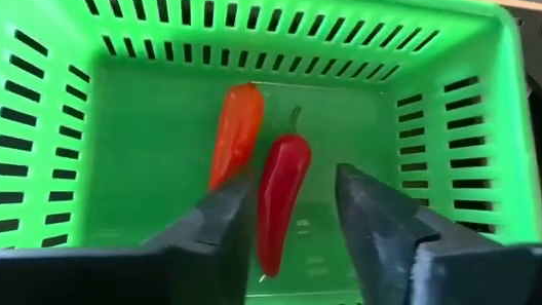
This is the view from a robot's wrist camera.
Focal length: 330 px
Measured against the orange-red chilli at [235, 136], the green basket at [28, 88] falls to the left in the image.
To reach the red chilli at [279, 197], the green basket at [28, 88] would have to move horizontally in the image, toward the right.
